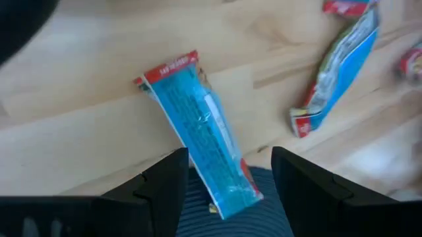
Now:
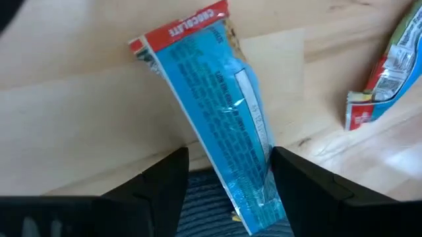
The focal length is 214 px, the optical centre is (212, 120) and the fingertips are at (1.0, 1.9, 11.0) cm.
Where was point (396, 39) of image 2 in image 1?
[323, 67]
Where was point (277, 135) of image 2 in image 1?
[241, 143]
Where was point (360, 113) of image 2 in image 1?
[302, 124]
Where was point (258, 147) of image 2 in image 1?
[223, 146]
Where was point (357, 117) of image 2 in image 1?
[302, 127]
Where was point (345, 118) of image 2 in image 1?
[293, 129]
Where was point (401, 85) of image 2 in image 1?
[327, 102]
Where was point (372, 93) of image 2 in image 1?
[306, 108]
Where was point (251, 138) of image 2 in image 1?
[218, 140]
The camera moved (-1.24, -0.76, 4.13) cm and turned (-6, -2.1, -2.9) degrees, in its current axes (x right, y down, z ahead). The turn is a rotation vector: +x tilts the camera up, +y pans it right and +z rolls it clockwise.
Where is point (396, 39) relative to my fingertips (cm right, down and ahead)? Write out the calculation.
Match in image 1: (323, 67)
Lens distortion: small
With the camera's turn undone = (323, 67) rotated by (6, 2.1, 2.9) degrees = (340, 47)
Shift in x = 340 - 396 = -56 px
Pixels from centre = 340 - 212 = 128 px
Depth = (focal length * move right - pixels from centre * move ahead) / shift = (214 * (-1.24) - 128 * 4.13) / (-56) = (-265.36 - 528.64) / (-56) = -794 / (-56) = 14.2 cm
Right of the camera: about 12.4 cm
Down from the camera: about -5.5 cm
Offset = (right, down, depth) - fingertips = (12.4, -5.5, 14.2) - (1.0, 1.9, 11.0) = (11.4, -7.4, 3.2) cm
Between the fingers? no
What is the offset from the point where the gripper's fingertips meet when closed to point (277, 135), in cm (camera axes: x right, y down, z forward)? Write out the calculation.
Match in image 1: (241, 143)
Lens distortion: small
With the camera's turn undone = (241, 143) rotated by (6, 2.1, 2.9) degrees = (248, 122)
Shift in x = 248 - 277 = -29 px
Pixels from centre = 248 - 212 = 36 px
Depth = (focal length * move right - pixels from centre * move ahead) / shift = (214 * (-1.24) - 36 * 4.13) / (-29) = (-265.36 - 148.68) / (-29) = -414.04 / (-29) = 14.3 cm
Right of the camera = (x - centre x) * depth / focal length = (277 - 212) * 14.3 / 214 = 4.3 cm
Down from the camera = (y - centre y) * depth / focal length = (135 - 120) * 14.3 / 214 = 1.0 cm
Offset = (right, down, depth) - fingertips = (4.3, 1.0, 14.3) - (1.0, 1.9, 11.0) = (3.3, -0.9, 3.3) cm
Between the fingers? no
